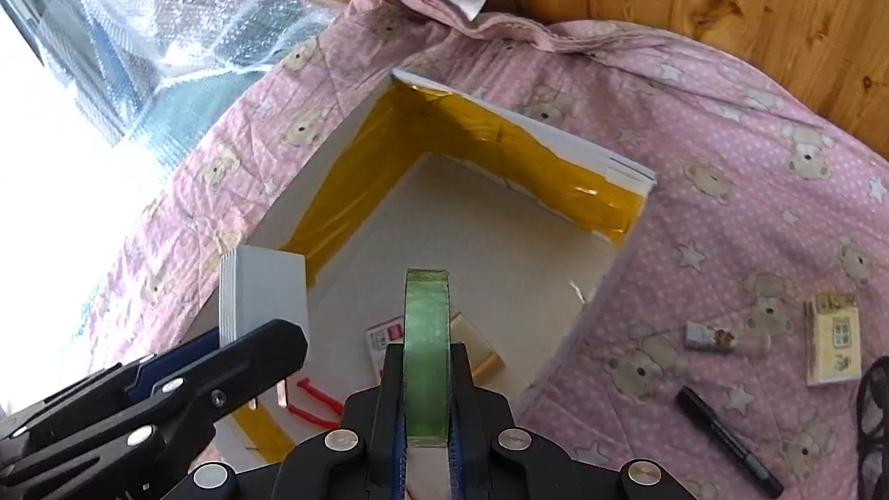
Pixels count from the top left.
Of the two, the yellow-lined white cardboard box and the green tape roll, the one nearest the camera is the green tape roll.
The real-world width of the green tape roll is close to 1.1cm.
